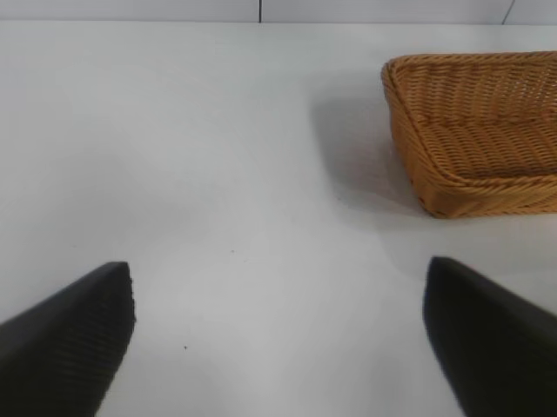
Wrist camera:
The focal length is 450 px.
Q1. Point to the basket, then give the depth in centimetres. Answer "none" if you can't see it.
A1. (474, 130), 54.9 centimetres

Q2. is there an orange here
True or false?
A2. False.

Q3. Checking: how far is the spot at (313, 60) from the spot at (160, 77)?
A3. ~20.8 centimetres.

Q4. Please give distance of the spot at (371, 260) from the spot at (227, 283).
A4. ~14.2 centimetres.

